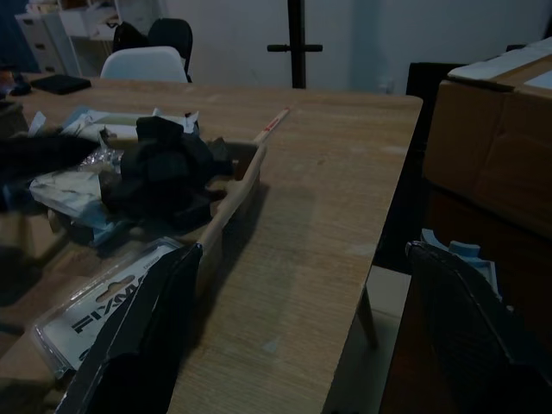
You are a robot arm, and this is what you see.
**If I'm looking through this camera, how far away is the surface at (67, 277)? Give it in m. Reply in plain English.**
The distance from the camera to the surface at (67, 277) is 0.280 m.

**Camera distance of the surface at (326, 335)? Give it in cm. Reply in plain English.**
The distance from the camera to the surface at (326, 335) is 22.8 cm.

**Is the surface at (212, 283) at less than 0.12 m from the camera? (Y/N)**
N

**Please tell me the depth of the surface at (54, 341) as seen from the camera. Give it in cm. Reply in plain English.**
In camera coordinates, the surface at (54, 341) has a depth of 21.9 cm.

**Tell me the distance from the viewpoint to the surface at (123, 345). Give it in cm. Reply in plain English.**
The surface at (123, 345) is at a depth of 6.6 cm.

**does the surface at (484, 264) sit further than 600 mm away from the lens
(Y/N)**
N

